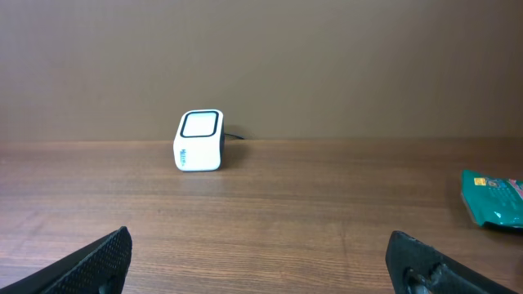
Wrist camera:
> lateral delta fingertips to the white barcode scanner
I need it in centimetres. Answer in JSON. Use signs: + is right.
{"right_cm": -11.6}
> How far to the side of the end effector does the green packet lie (centimetres)? Answer in JSON. Count right as positive.
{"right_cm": 31.7}
> Along the gripper's axis, how far is the green packet ahead of the jaws (centimetres)? Answer in JSON.
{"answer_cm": 23.0}
